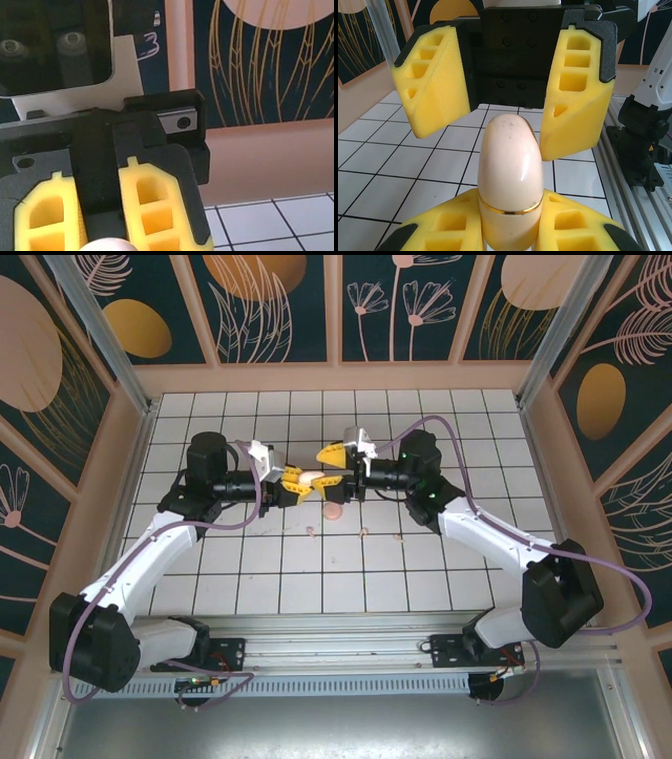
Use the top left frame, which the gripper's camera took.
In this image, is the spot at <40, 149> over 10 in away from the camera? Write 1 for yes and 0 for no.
0
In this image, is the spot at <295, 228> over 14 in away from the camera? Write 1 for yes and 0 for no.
1
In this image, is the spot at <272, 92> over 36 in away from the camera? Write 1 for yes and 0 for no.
0
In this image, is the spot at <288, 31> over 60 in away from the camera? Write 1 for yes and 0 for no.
0
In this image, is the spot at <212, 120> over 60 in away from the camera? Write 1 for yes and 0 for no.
0
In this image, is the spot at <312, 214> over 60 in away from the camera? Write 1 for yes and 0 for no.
0
